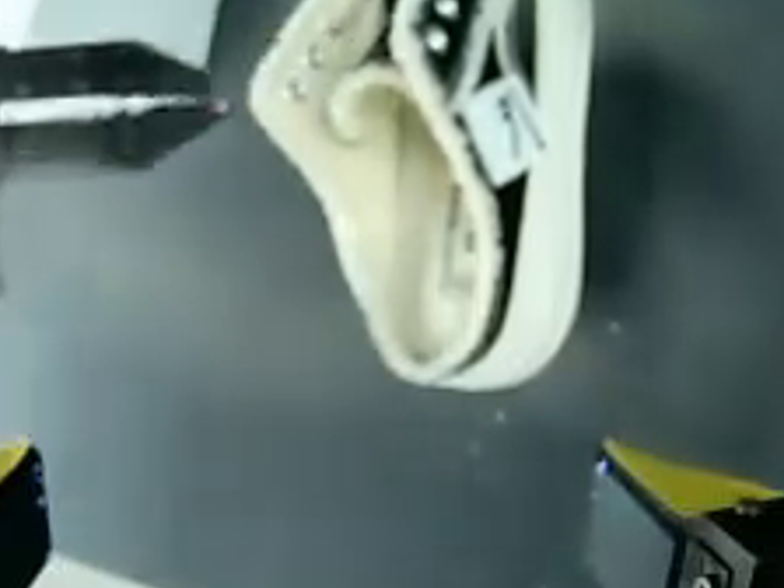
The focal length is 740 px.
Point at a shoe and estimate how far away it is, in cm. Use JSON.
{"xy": [418, 85], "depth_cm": 25.4}
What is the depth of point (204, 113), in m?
0.257
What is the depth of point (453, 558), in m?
0.291
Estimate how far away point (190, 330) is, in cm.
47.3
